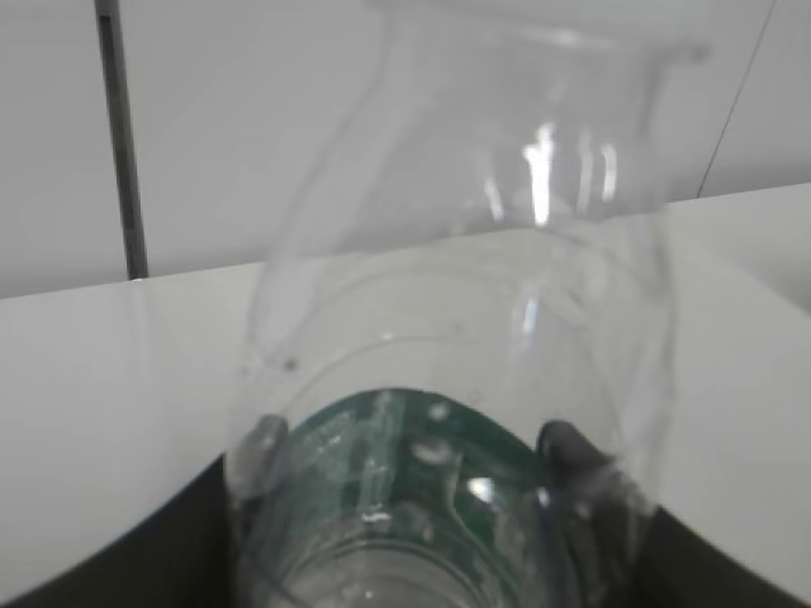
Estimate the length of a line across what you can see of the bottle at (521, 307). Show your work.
Physical size ≈ 19.9 cm
Endpoints: (258, 291), (671, 317)
Apparent size = √((671 - 258)² + (317 - 291)²) = 414 px
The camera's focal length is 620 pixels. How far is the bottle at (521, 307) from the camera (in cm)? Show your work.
Depth = focal length × physical size / apparent size = 620 × 19.9 / 414 = 29.8 cm
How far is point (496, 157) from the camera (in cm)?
35.9
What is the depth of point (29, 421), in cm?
20.3
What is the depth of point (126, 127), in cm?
25.0
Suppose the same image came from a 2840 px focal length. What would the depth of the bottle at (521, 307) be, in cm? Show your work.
Depth = focal length × physical size / apparent size = 2840 × 19.9 / 414 = 136.5 cm
